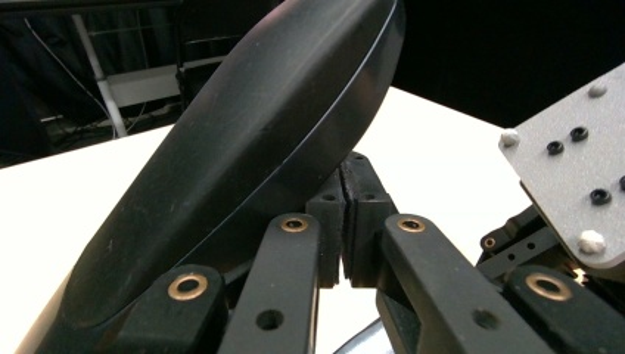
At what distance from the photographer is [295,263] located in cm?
6.3

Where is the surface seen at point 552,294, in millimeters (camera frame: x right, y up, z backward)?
(43, -21, -56)

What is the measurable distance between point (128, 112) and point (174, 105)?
0.33 metres

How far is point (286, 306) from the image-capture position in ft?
0.17

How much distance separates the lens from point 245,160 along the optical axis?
0.252 ft

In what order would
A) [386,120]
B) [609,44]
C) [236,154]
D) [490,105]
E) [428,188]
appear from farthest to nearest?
[490,105]
[609,44]
[386,120]
[428,188]
[236,154]

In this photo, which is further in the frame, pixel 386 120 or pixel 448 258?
pixel 386 120

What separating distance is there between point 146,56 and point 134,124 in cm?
37.8

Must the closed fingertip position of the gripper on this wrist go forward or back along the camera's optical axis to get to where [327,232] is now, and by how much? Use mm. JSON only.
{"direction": "back", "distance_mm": 27}

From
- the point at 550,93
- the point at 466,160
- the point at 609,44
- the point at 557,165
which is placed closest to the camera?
the point at 557,165

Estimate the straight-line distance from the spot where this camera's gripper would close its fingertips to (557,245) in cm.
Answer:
10.8

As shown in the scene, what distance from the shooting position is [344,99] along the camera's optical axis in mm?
81

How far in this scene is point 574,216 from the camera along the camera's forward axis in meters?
0.09

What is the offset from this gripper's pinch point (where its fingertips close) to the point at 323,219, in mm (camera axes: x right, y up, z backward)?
(-7, -5, 27)

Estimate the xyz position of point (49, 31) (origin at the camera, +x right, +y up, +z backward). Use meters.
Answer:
(-1.222, 0.676, -1.479)

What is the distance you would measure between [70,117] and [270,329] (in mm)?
2117

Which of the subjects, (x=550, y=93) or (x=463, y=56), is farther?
(x=463, y=56)

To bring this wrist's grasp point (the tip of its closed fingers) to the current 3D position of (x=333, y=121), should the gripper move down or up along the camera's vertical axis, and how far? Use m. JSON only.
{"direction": "up", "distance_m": 0.021}

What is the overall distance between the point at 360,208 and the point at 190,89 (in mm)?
1209

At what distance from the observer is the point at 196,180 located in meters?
0.08

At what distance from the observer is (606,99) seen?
100mm

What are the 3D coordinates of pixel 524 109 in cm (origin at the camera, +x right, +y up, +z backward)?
(64.2, 20.1, -95.5)

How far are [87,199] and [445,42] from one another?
45.82 inches

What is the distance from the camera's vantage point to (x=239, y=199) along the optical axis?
0.08 metres

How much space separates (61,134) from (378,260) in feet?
6.97

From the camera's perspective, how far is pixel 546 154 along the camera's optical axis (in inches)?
4.20

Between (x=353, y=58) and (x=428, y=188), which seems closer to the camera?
(x=353, y=58)
